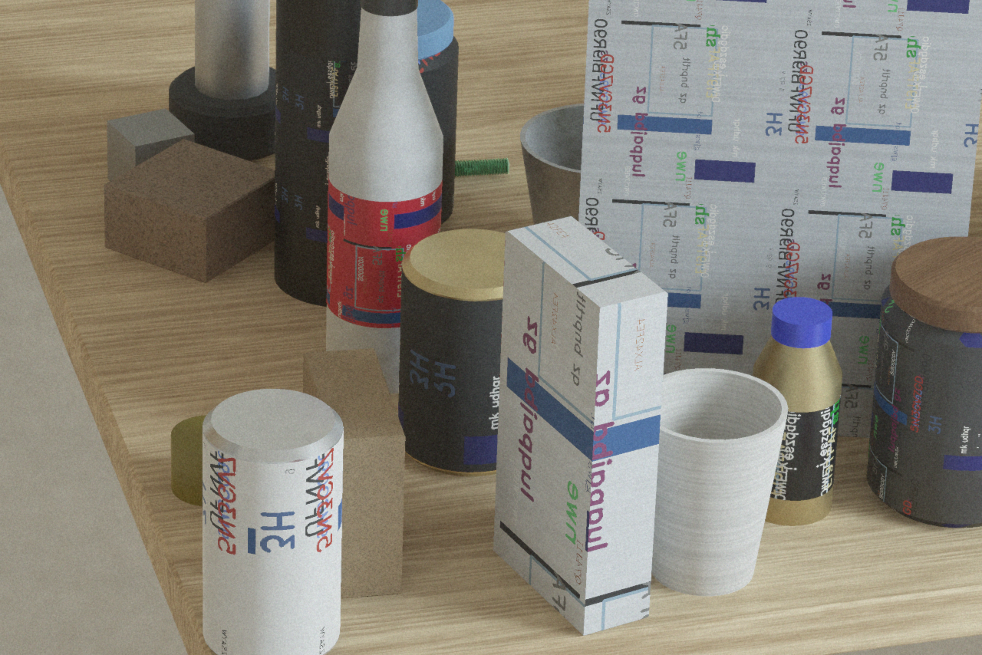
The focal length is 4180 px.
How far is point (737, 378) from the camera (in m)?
2.072
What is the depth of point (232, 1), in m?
2.436
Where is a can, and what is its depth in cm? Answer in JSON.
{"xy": [271, 524], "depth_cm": 195.1}
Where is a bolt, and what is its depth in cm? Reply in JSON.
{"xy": [482, 167], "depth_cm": 245.5}
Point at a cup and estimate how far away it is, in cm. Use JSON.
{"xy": [713, 478], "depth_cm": 202.4}
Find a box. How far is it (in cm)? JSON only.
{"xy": [191, 210], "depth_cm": 232.6}
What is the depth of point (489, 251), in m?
2.145
